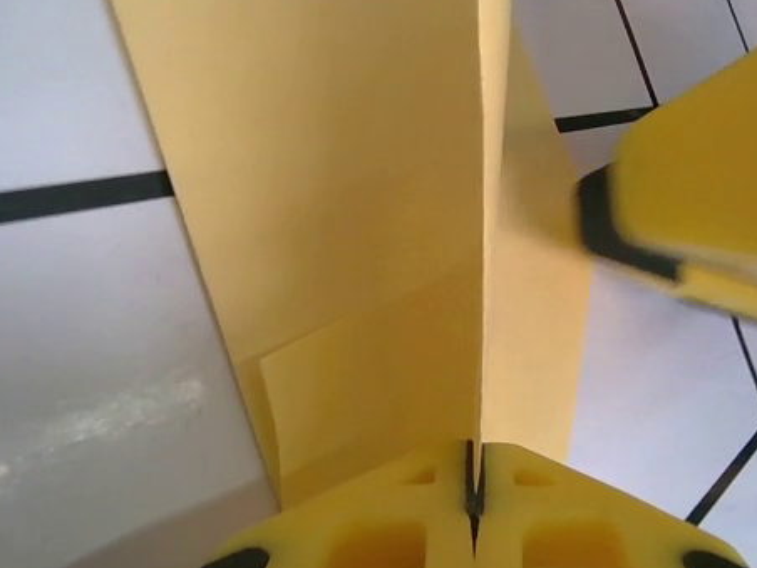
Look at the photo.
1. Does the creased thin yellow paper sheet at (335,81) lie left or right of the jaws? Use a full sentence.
To center on the creased thin yellow paper sheet at (335,81), the arm must translate left.
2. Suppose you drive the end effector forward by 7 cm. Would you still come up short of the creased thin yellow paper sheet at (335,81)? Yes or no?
No.
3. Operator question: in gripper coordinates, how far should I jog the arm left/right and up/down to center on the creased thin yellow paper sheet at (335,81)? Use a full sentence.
Move the gripper 2.5 cm to the left and 4.4 cm up.
